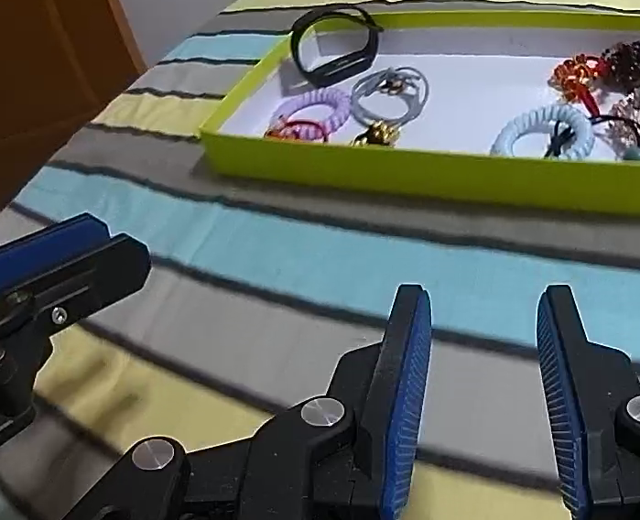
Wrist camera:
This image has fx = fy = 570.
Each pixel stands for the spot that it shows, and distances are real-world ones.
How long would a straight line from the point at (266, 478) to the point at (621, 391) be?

5.7 cm

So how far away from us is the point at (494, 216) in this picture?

25.8 cm

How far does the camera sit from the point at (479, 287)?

23.5 cm

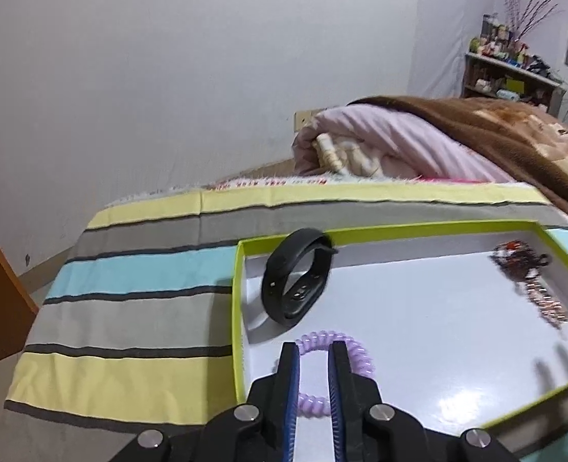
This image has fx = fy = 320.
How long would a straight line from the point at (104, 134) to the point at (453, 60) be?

212.4 cm

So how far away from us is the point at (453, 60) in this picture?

172.8 cm

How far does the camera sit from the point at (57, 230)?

95.8 cm

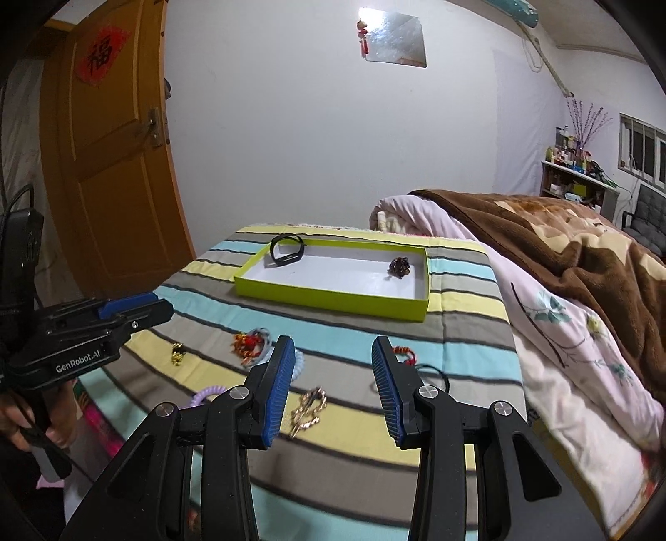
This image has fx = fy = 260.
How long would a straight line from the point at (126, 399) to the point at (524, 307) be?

64.2 cm

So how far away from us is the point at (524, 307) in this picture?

38.2 cm

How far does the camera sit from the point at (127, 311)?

14.1 cm

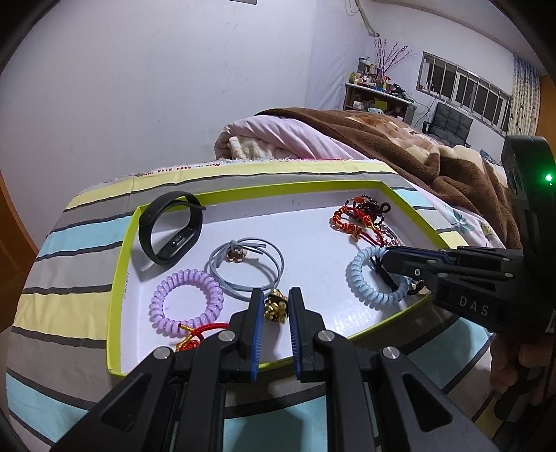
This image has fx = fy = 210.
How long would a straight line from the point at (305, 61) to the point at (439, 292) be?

186.4 cm

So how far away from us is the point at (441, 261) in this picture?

12.1 cm

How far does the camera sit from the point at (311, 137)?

47.3 cm

